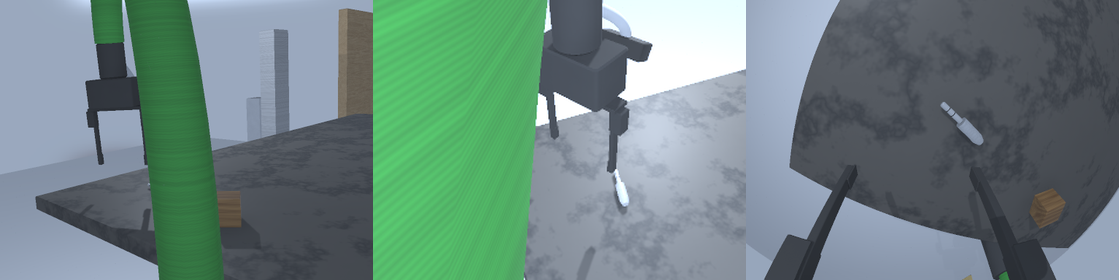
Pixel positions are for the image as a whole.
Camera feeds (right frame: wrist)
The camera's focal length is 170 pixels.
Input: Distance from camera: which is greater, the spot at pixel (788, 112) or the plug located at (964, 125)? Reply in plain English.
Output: That's the spot at pixel (788, 112).
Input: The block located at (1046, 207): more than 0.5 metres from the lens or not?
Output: Nope.
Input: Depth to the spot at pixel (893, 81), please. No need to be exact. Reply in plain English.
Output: Depth: 0.17 metres.
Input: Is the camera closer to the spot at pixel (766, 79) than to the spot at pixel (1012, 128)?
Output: Nope.
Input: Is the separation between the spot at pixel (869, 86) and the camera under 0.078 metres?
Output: Nope.
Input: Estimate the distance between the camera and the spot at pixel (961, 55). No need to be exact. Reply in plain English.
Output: Roughly 0.17 metres from the viewpoint.
